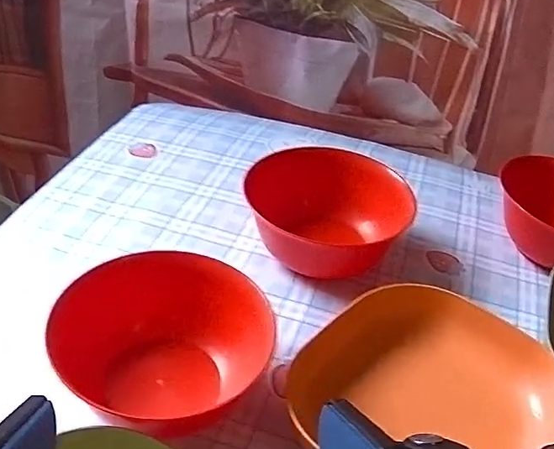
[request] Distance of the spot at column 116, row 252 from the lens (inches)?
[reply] 16 in.
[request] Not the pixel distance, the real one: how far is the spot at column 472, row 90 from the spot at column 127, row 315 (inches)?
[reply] 17 in.
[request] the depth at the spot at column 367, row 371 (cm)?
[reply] 34 cm.
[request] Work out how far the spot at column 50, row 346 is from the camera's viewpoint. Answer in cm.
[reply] 28 cm.
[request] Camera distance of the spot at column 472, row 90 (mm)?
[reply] 602 mm.
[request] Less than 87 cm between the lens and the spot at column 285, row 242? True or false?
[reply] True.
